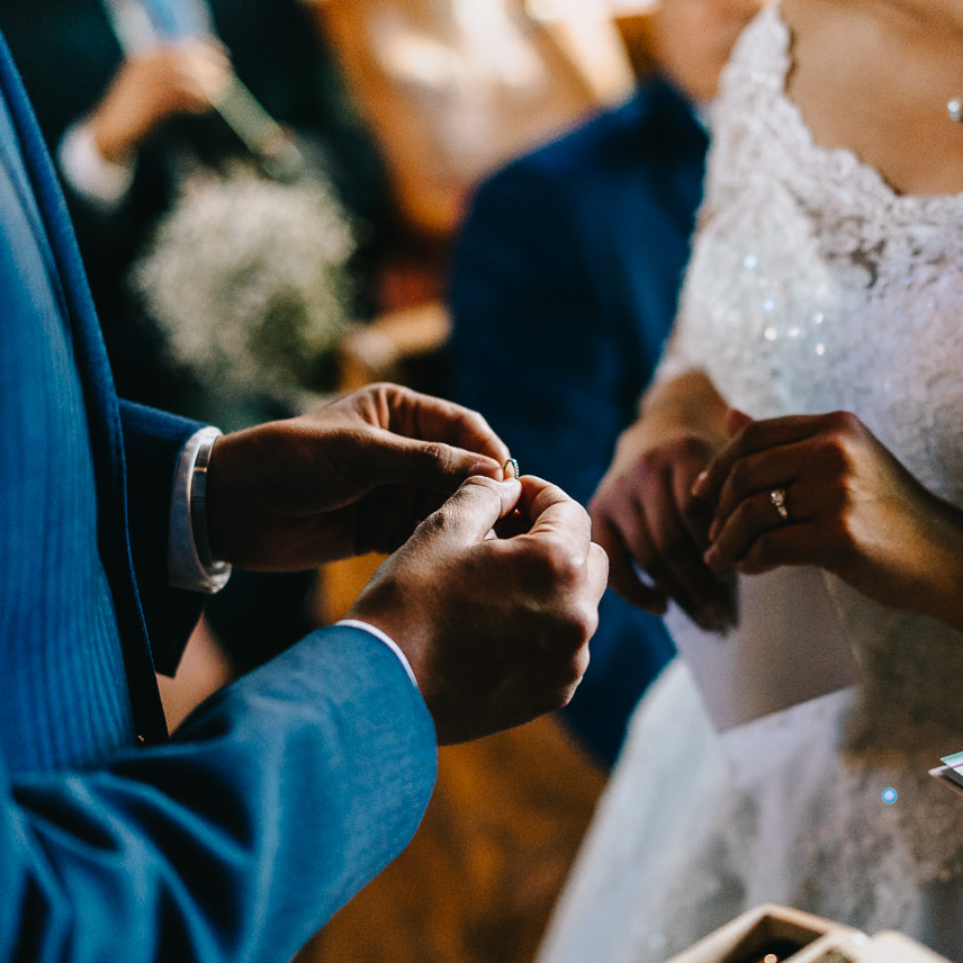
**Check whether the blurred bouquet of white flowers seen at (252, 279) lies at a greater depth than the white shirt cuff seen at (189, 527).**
Yes

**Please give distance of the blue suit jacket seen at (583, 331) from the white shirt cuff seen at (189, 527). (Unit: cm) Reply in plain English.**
A straight line from the blue suit jacket seen at (583, 331) to the white shirt cuff seen at (189, 527) would be 61.9 cm long.

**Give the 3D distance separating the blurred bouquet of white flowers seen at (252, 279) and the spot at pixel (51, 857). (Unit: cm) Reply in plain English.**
The blurred bouquet of white flowers seen at (252, 279) and the spot at pixel (51, 857) sit about 76.6 cm from each other.

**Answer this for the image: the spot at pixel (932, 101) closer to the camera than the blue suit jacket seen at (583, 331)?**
Yes

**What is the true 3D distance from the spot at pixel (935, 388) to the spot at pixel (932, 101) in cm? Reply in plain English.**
A string stretched from the spot at pixel (935, 388) to the spot at pixel (932, 101) would measure 16.2 cm.

